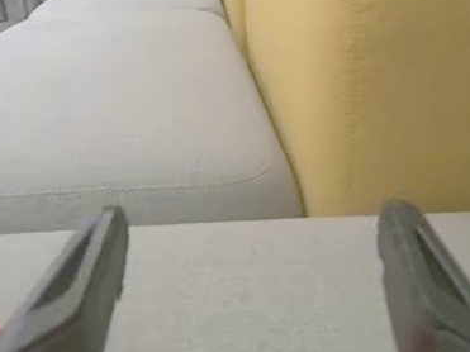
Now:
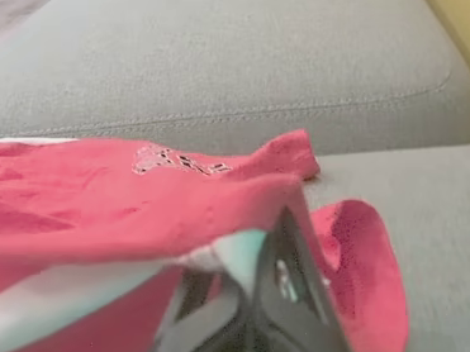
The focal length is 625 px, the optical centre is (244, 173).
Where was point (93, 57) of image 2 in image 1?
out of view
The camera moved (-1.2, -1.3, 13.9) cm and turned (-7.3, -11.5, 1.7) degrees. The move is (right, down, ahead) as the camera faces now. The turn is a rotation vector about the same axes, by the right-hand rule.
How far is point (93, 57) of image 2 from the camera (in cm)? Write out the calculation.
Match in image 1: out of view, so can't triangulate
Depth ~ 61.7 cm
